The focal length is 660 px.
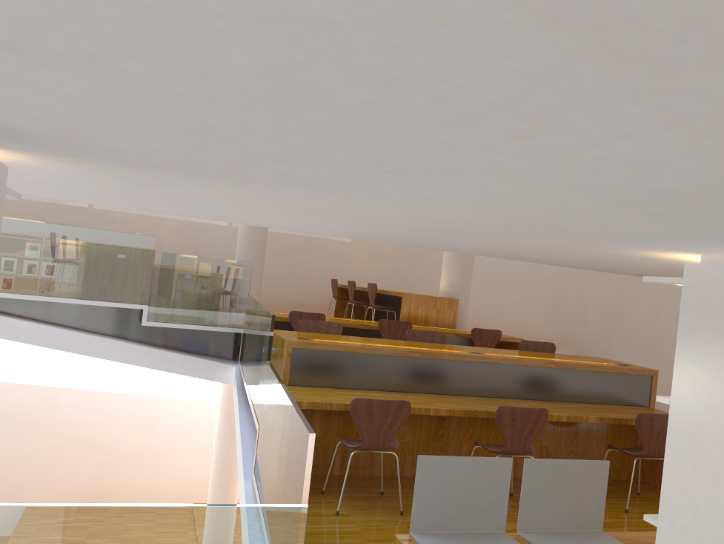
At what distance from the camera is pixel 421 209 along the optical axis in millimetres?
1462

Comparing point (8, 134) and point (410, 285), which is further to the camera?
point (410, 285)

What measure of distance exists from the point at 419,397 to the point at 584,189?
383 centimetres

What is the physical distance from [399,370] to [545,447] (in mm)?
1373

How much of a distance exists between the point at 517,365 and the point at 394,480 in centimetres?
132

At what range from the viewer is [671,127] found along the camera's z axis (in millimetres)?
610

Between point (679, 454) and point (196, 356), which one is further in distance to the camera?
point (196, 356)

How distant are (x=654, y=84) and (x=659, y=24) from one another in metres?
0.11

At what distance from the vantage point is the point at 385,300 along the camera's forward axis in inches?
431

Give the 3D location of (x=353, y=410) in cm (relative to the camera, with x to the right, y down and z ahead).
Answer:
(-5, 82, 389)

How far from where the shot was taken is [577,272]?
9.03 m

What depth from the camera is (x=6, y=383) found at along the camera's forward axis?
1017 centimetres

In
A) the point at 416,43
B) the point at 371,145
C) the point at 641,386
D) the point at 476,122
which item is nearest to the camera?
the point at 416,43

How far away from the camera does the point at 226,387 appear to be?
9352 mm

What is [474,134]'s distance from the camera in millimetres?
722

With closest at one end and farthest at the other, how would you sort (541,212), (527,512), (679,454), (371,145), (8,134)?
(371,145) < (8,134) < (541,212) < (679,454) < (527,512)

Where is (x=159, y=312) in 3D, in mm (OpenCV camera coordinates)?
(-2229, 449, 7246)

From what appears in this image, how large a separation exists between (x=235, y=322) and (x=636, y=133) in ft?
23.5

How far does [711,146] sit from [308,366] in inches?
161

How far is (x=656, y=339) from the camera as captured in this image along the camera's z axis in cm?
750

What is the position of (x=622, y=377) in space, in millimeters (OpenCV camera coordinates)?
(2145, 868, 5413)

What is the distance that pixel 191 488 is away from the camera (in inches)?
434

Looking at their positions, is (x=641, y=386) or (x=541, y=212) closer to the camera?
(x=541, y=212)
